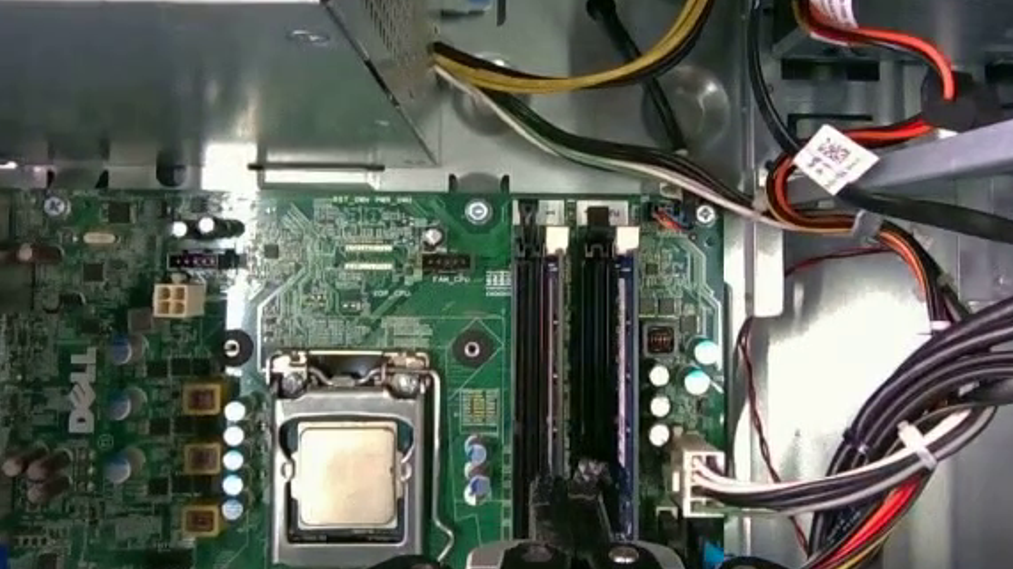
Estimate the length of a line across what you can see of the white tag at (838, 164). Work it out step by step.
Real size: about 1.4 cm
Opposite edges: (810, 138), (856, 180)
Apparent size = sqrt((856 - 810)^2 + (180 - 138)^2) = 62 px
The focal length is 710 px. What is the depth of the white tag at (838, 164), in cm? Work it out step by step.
Depth = focal length * real size / apparent size = 710 * 1.4 / 62 = 16.0 cm
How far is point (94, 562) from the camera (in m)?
0.215
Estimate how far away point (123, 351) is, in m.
0.209
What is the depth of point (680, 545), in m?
0.212
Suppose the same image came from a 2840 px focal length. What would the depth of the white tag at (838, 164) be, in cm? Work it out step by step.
Depth = focal length * real size / apparent size = 2840 * 1.4 / 62 = 64.1 cm
